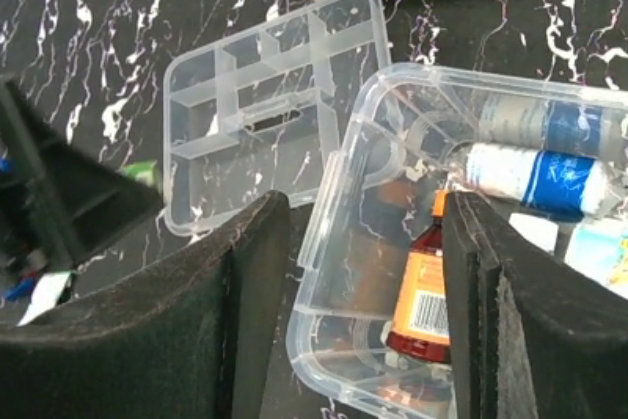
How far forward must the end effector still travel before its fingertips draw even with the orange label at pixel [421, 303]?
a) 6.8 centimetres b) 3.4 centimetres c) 1.7 centimetres
a
Whether the orange label at pixel [421, 303] is to the gripper's right.
a) No b) Yes
b
